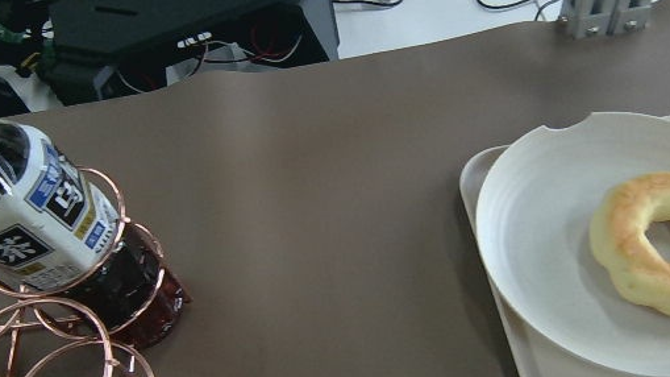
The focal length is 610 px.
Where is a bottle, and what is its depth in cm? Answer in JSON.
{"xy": [5, 193], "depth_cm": 26.7}
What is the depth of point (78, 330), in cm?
42.0
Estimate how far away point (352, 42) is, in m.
0.711
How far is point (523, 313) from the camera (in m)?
0.376
